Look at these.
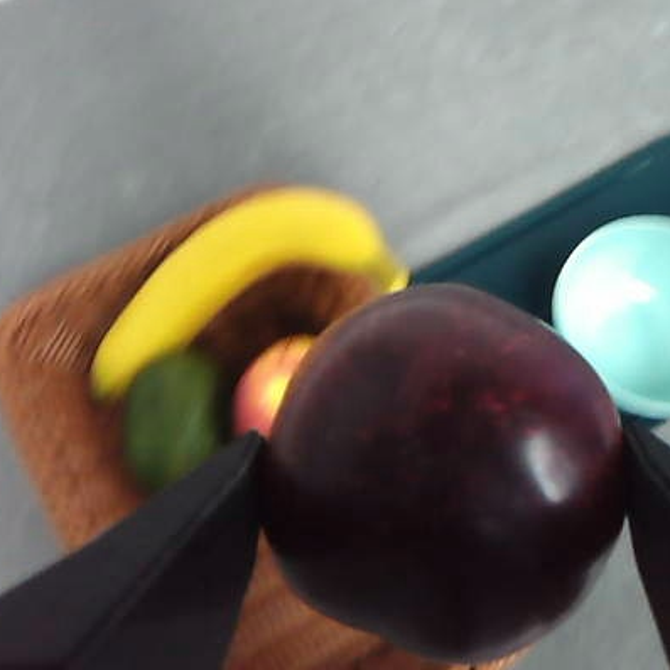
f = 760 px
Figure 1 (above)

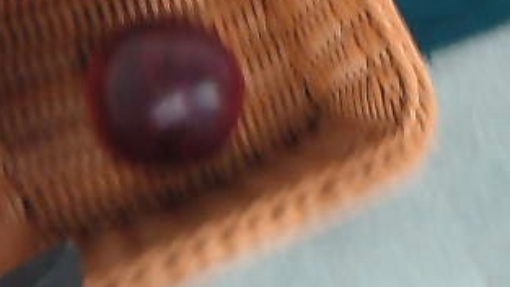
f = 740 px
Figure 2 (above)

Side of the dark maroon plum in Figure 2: left.
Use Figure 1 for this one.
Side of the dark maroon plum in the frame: right.
